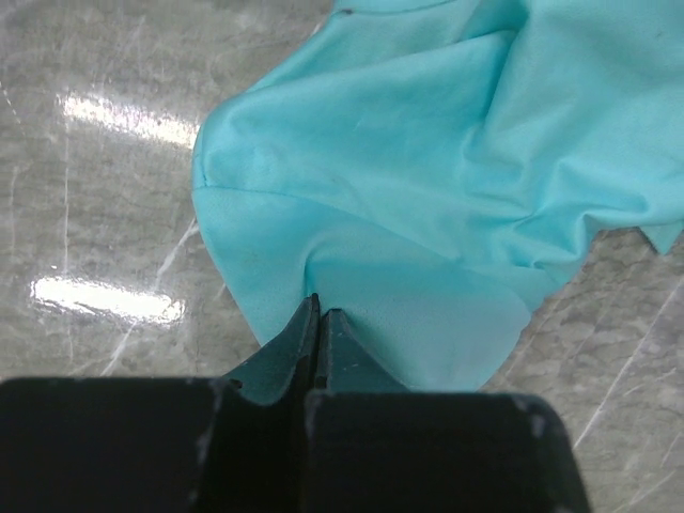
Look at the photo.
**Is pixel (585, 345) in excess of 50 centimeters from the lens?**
No

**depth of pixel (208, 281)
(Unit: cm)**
21.7 centimeters, roughly.

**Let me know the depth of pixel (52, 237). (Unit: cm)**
19.9 centimeters from the camera.

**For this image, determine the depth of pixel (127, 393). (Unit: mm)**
Approximately 33 millimeters.

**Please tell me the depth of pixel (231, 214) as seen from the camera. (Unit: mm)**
192 millimeters from the camera.

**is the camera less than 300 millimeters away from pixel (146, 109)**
Yes

